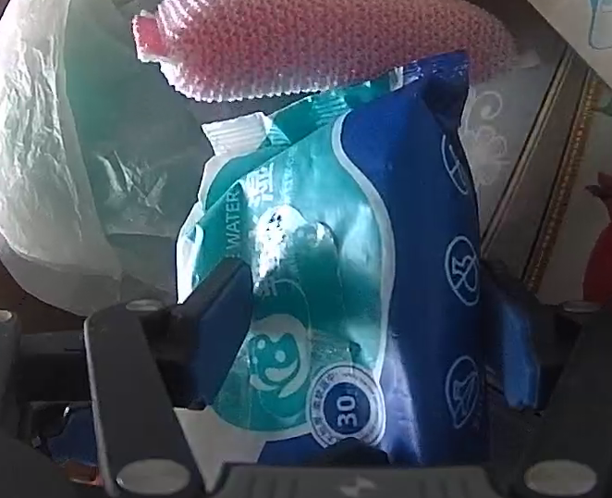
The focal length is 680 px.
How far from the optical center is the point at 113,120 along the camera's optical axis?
9.81 inches

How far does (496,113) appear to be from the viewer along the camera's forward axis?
0.685 ft

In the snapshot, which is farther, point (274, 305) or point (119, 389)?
point (274, 305)

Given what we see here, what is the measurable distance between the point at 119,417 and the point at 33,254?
0.680 feet

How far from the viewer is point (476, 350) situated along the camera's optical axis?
4.75 inches

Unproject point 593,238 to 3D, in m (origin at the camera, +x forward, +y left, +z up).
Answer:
(0.172, -0.075, 0.001)

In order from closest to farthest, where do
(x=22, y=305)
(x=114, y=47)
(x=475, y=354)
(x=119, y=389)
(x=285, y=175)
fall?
(x=119, y=389) < (x=475, y=354) < (x=285, y=175) < (x=114, y=47) < (x=22, y=305)

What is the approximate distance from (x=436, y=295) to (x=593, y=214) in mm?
77

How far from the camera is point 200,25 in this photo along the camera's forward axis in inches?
6.78

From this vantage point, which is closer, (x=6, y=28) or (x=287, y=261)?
(x=287, y=261)

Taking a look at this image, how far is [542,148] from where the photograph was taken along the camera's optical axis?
7.55 inches

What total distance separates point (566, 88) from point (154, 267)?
167 mm

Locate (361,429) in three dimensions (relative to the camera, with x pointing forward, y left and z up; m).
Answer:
(0.127, -0.010, -0.034)

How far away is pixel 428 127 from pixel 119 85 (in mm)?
156

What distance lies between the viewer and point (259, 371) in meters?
0.141

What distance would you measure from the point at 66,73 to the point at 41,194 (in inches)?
1.86

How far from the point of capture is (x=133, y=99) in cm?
24.9

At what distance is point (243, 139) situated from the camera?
0.570 ft

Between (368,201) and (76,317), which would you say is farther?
(76,317)

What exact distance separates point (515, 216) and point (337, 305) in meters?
0.085

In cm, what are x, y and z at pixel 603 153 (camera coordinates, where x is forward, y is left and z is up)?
(17.6, -8.1, 2.4)

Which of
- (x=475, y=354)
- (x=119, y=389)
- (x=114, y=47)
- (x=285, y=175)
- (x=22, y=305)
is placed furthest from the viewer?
(x=22, y=305)

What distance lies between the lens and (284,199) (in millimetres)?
144
